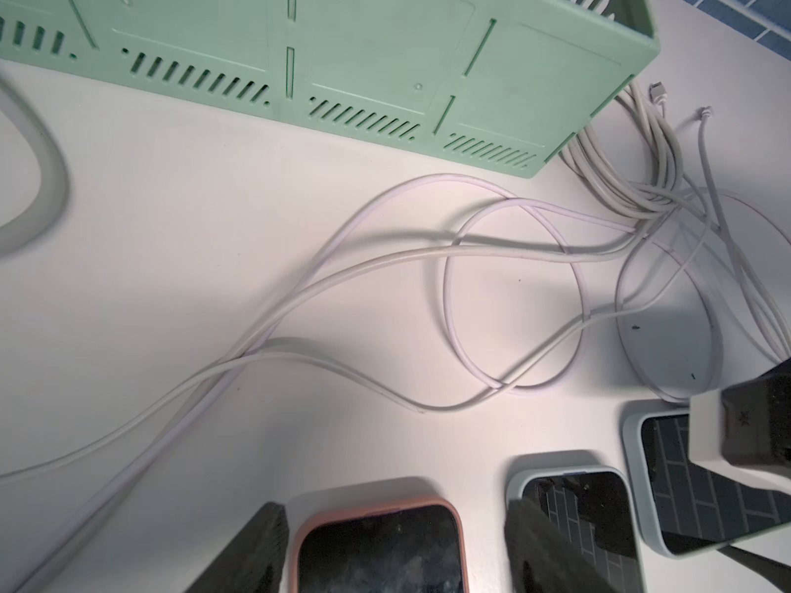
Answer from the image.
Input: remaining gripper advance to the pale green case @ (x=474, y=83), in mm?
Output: Roughly 131 millimetres ahead of the tips.
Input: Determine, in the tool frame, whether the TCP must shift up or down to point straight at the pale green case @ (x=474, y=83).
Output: You'd move up.
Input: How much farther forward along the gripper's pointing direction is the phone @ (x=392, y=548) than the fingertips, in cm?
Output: 2.0 centimetres forward.
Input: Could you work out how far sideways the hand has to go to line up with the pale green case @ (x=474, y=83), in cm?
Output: I'd say 3.8 centimetres right.
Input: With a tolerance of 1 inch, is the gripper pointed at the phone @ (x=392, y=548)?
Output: no
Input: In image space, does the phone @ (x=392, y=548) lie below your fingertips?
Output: Yes.
